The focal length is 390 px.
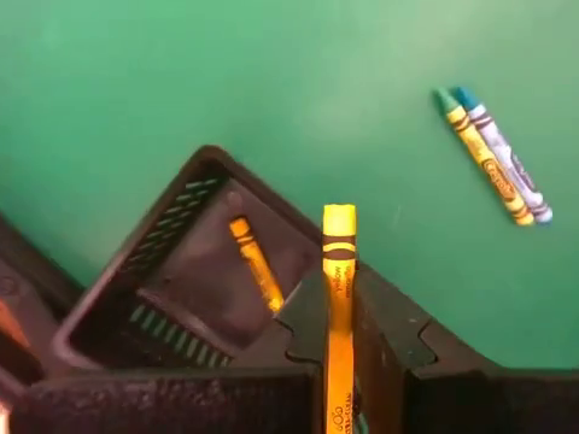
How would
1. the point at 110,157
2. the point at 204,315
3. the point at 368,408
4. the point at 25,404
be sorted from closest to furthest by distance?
the point at 25,404, the point at 368,408, the point at 110,157, the point at 204,315

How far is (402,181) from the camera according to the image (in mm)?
211

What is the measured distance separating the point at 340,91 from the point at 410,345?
0.517 feet

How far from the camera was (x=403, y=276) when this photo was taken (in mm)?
226

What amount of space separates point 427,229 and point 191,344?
146 mm

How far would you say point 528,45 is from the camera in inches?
7.61

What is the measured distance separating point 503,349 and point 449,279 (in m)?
0.07

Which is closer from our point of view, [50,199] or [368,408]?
[368,408]

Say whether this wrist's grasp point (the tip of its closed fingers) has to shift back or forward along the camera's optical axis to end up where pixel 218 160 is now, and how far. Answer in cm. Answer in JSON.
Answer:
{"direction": "forward", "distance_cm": 4.3}

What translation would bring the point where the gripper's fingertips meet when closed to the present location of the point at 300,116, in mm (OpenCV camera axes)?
(-8, -71, 91)

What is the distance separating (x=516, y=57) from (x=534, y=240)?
0.10m

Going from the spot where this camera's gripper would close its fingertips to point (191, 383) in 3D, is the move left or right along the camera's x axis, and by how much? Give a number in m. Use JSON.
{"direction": "left", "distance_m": 0.023}

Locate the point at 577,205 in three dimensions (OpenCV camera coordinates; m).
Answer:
(0.167, -0.007, 0.218)

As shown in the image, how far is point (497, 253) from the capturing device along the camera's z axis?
22.4 cm

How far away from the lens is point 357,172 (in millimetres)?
209

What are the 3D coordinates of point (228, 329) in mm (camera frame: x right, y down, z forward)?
(-35, 65, 225)

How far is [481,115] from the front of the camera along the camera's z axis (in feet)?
0.64

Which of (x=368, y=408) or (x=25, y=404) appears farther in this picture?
(x=368, y=408)

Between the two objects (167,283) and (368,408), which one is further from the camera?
(167,283)

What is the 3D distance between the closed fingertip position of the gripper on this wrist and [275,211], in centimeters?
9.2

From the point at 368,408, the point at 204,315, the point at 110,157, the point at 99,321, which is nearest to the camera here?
the point at 368,408

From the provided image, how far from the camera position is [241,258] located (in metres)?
0.21

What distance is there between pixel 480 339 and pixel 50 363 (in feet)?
0.79

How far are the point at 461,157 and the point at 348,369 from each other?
155mm

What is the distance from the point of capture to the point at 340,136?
0.666 ft

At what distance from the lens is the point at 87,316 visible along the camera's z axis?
0.557 feet

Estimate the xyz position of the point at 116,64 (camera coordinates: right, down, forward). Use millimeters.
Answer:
(-83, -73, 190)
